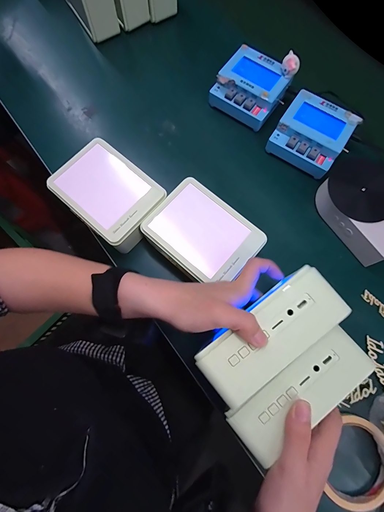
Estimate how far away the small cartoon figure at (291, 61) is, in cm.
39.8
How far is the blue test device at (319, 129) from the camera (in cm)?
40.9
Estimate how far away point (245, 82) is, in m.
0.405
